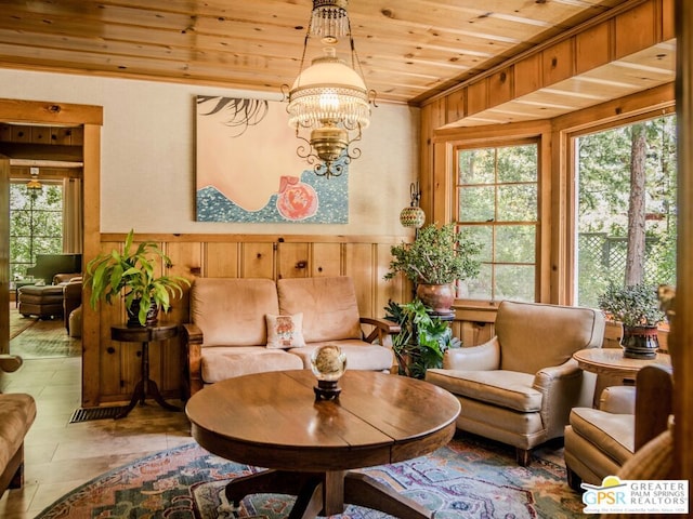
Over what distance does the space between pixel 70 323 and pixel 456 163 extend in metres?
5.13

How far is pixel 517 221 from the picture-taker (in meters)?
4.44

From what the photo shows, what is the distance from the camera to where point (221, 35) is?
3406mm

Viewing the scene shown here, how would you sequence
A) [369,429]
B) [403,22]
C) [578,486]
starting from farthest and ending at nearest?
[403,22], [578,486], [369,429]

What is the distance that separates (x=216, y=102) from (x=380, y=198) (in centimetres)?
162

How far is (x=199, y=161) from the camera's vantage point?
427 cm

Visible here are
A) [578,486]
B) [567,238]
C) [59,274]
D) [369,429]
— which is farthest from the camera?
[59,274]

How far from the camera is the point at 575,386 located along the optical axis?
3.15 meters

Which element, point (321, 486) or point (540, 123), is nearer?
point (321, 486)

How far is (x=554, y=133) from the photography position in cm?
418

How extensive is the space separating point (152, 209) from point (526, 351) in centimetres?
296

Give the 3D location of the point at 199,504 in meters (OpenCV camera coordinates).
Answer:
(-0.67, 1.11, 2.45)

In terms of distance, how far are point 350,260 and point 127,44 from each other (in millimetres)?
2370

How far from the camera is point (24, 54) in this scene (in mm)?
3725

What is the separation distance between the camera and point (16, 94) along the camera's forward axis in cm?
391

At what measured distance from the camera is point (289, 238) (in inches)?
179

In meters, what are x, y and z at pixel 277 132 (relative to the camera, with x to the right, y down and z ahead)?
(-0.57, -1.06, 4.49)

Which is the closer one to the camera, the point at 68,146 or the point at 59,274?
the point at 68,146

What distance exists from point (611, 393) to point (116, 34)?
350cm

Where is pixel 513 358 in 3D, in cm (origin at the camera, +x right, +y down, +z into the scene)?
(113, 67, 364)

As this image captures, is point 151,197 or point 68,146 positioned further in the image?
point 68,146

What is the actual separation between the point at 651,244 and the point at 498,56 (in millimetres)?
1621

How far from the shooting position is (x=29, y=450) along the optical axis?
3.11 meters
